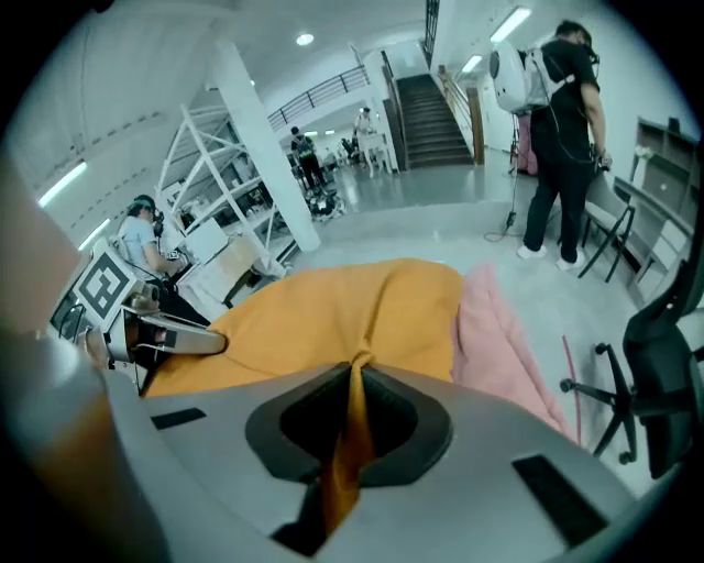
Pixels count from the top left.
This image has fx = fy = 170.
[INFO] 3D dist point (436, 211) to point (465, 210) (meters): 0.260
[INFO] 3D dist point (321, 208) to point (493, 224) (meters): 1.738
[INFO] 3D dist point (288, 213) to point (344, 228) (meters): 0.641
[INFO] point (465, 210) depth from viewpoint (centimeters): 120.8
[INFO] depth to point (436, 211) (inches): 51.7
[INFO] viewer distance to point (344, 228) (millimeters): 1781
